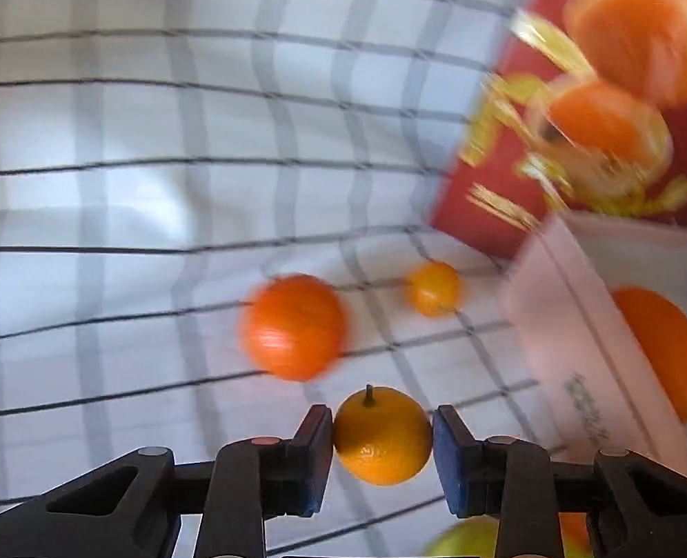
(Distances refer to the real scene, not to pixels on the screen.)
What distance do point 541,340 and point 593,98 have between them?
0.134 metres

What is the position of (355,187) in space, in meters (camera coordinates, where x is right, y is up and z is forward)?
(0.006, 0.050, 0.278)

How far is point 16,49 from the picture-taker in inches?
7.21

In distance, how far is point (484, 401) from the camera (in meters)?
0.247

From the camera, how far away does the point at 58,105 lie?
183mm

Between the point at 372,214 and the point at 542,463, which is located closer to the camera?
the point at 542,463

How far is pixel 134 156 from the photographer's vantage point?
202 millimetres

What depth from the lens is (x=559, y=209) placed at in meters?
0.285

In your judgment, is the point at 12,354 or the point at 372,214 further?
the point at 372,214

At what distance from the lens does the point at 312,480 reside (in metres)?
0.099

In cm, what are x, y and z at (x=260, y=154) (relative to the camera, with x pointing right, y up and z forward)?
(-4.0, 5.9, 23.8)

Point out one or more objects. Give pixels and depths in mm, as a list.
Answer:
- small mandarin (383,446): 124 mm

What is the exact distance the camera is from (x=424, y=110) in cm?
31.6

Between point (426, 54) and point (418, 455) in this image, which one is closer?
point (418, 455)

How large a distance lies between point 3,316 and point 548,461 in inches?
8.26

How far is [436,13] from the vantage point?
0.877ft

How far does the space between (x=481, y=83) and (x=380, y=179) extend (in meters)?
0.104

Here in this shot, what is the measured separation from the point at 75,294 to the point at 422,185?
205 millimetres
